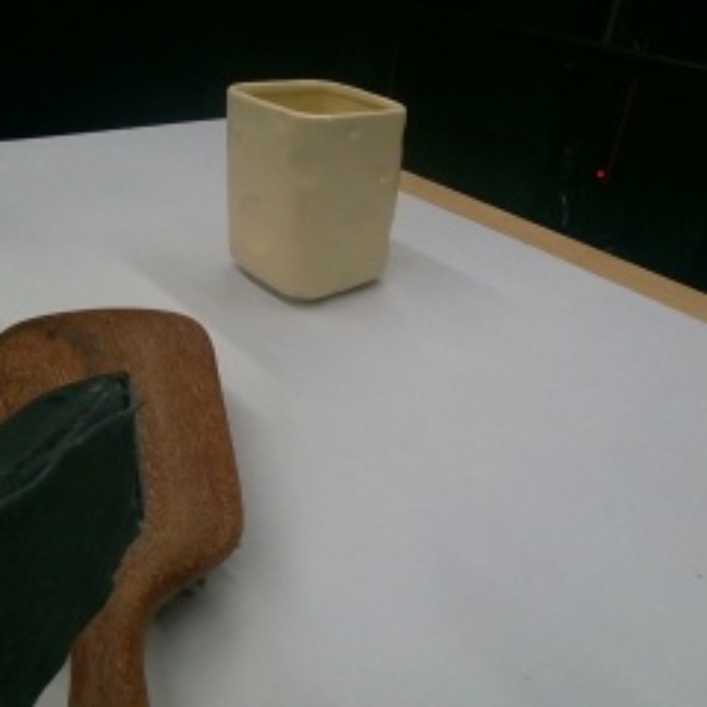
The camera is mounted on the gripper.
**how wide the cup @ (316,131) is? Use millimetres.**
98 mm.

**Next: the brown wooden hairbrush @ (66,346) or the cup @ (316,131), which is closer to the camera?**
The brown wooden hairbrush.

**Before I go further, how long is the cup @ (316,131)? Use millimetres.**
138 mm.

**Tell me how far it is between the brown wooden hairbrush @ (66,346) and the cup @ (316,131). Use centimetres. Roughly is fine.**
16 cm.

